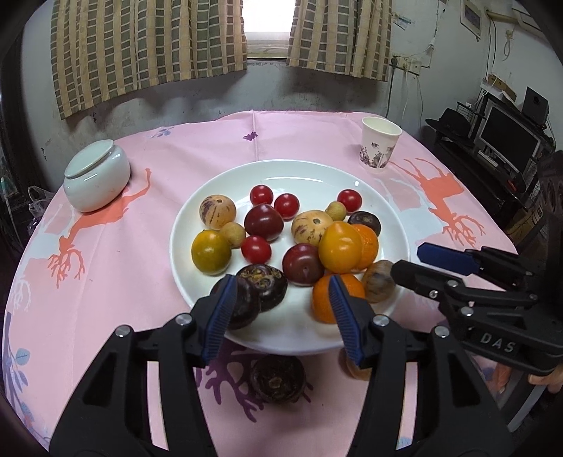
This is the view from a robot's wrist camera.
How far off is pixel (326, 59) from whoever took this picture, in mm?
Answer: 648 millimeters
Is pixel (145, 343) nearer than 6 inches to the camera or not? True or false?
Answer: true
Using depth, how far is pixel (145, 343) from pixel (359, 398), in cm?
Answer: 17.1 centimeters
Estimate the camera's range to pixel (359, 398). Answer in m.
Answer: 0.130 meters
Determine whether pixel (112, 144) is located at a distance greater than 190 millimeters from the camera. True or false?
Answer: true
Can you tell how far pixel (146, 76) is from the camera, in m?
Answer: 0.543 meters
